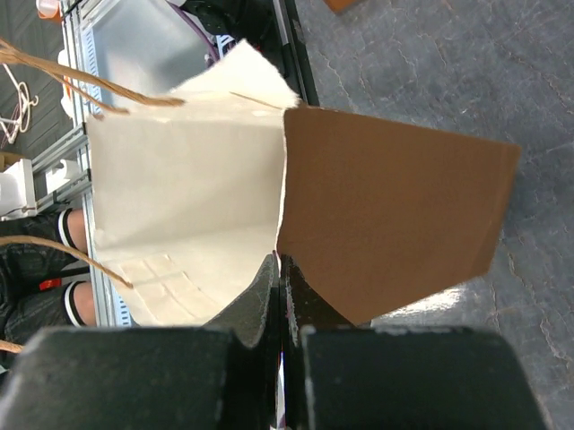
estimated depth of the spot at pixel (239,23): 48.1 cm.
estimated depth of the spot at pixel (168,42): 65.9 cm.
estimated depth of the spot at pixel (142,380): 3.1 cm.
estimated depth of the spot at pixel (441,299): 39.7 cm.
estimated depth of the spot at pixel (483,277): 37.6 cm.
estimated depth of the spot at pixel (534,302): 35.2 cm.
